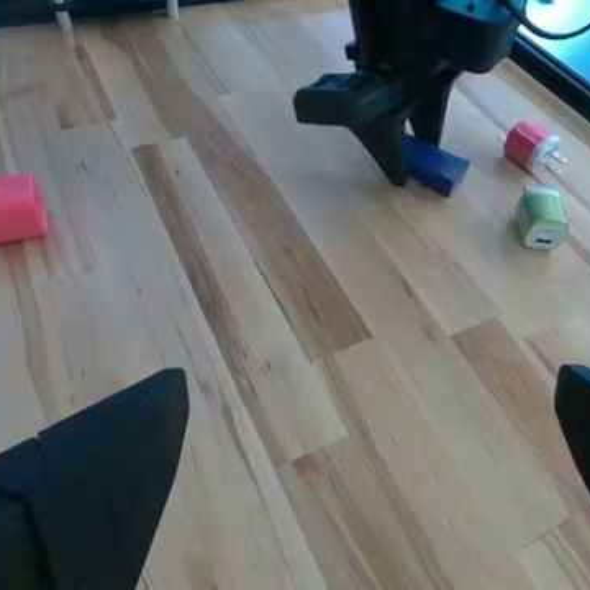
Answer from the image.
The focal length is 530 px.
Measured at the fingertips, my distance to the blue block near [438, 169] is 13.1 inches.
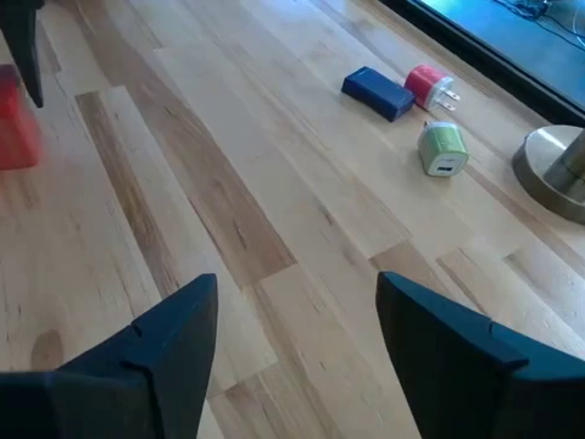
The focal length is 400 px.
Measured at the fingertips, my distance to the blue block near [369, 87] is 12.1 inches.
